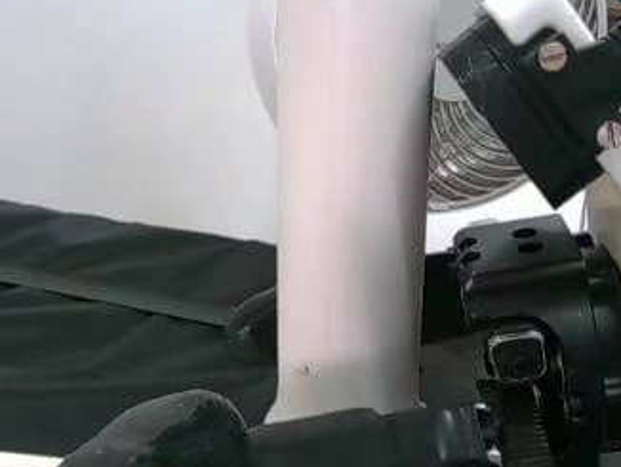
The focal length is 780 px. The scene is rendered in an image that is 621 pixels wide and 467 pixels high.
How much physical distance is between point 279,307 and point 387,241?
43mm

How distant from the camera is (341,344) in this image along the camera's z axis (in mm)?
215

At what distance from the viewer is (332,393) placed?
8.62 inches

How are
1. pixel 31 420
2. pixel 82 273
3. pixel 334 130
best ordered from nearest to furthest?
pixel 334 130 < pixel 31 420 < pixel 82 273

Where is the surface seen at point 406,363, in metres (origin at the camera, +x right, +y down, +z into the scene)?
(0.028, 0.038, 0.222)

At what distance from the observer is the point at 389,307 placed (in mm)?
214

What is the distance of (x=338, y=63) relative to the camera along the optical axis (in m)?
0.196

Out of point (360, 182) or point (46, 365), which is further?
point (46, 365)

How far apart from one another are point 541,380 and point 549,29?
2.81 inches

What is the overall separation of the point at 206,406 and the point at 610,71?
10.3 cm

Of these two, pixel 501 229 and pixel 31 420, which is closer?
pixel 501 229

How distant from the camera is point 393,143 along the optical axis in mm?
205

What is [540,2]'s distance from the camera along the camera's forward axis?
0.482ft

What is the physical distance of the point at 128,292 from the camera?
42.7 cm

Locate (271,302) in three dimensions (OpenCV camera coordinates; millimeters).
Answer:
(-12, 23, 256)

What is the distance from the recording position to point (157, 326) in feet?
1.285

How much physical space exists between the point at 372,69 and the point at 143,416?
13.1 cm

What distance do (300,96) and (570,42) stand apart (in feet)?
0.259

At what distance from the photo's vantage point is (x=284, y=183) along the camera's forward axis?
0.218 meters

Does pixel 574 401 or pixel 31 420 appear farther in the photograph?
pixel 31 420

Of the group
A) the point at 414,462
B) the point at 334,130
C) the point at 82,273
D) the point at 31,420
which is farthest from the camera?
the point at 82,273

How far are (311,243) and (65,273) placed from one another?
0.273m

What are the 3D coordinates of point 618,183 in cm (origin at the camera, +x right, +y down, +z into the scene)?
(6.3, -1.0, 15.4)
